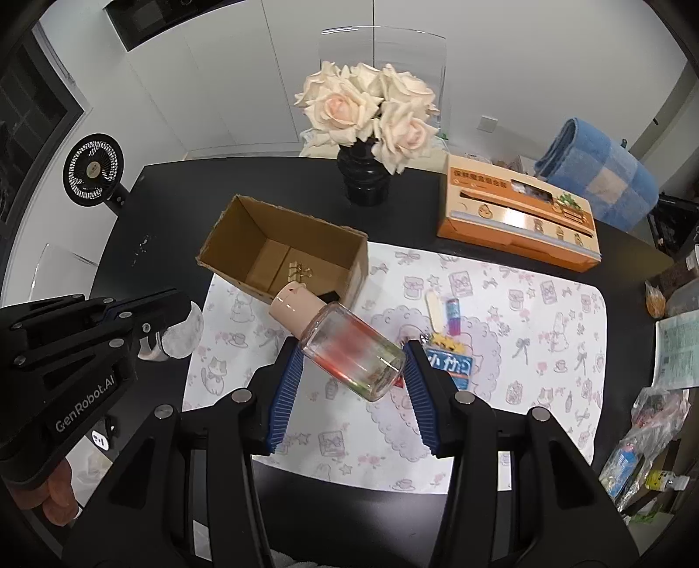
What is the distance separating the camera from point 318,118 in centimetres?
28.8

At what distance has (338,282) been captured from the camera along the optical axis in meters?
0.42

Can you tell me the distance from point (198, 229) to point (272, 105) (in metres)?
1.02

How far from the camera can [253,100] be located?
1.10 metres

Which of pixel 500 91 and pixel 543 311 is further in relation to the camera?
pixel 500 91

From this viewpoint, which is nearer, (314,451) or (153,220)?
(314,451)

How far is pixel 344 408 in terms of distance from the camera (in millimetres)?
364

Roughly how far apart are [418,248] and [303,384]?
0.28 meters

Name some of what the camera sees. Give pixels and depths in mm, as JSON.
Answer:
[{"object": "patterned mat", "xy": [546, 349], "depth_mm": 366}]

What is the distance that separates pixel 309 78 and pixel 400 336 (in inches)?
15.56

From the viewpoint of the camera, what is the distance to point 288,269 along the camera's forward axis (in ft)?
1.42

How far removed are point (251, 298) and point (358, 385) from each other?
1.206ft

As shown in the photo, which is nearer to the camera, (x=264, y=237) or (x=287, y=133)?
(x=264, y=237)

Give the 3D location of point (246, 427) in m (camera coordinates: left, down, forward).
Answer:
(0.029, 0.042, 0.062)

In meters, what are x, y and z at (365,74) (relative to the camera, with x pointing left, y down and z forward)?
(-0.021, -0.281, 0.298)

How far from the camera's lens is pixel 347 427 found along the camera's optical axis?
353 millimetres

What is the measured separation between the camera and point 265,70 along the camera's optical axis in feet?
3.02

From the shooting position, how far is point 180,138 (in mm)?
1341
